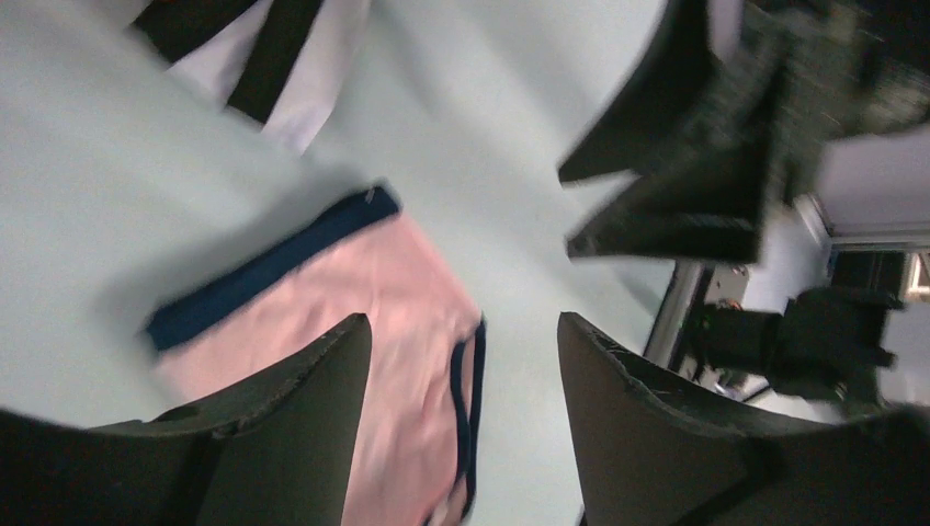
Input: How far should you strafe to line up with the pale pink garment at pixel (378, 274)?
Output: left 51 millimeters
Input: if the hand moves 210 millimeters straight ahead, does it still fall short of the pale pink garment at pixel (378, 274)
True or false?
Output: false
